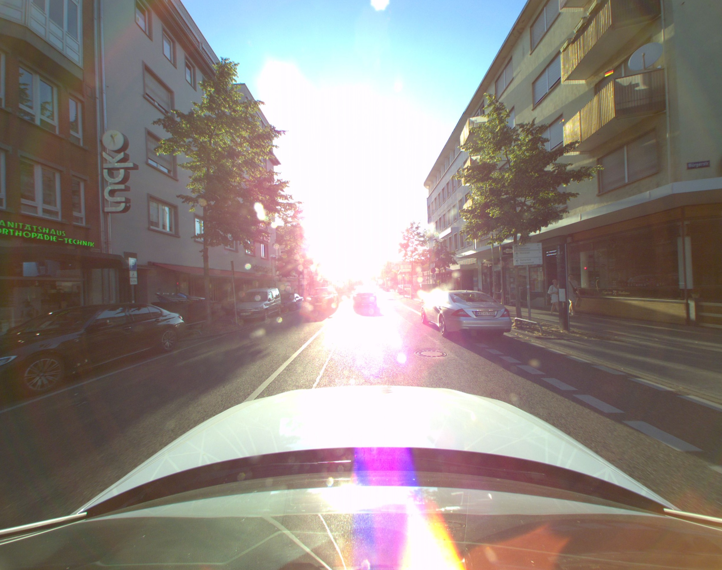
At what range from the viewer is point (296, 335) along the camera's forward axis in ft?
28.7

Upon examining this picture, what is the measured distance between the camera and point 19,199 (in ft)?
25.9

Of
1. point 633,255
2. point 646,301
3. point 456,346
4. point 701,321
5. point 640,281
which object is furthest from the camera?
point 633,255

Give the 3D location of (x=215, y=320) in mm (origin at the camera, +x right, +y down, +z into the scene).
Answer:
(-7371, 1771, 13203)

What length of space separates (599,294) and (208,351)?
14634 millimetres

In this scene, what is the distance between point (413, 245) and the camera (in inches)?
1246

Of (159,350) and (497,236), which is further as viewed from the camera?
(497,236)

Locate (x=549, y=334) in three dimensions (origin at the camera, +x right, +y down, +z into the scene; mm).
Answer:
(5705, 1564, 8402)

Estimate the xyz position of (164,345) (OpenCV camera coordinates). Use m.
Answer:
(-5.44, 1.65, 7.29)

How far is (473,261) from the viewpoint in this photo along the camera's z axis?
80.0 ft

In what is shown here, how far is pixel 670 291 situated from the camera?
341 inches

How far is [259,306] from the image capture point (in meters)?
14.0

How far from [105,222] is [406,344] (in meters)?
12.4

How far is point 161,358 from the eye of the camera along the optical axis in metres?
6.65

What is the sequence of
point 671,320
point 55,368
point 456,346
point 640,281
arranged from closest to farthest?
point 55,368, point 456,346, point 671,320, point 640,281

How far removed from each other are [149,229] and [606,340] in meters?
17.9

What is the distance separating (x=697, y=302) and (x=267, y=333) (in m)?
13.4

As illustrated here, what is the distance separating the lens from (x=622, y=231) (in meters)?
10.2

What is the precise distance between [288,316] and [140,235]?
7.98 meters

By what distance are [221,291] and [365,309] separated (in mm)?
10099

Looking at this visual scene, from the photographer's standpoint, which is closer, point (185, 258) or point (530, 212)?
point (530, 212)

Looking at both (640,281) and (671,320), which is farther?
(640,281)

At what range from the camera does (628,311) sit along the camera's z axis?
1002cm
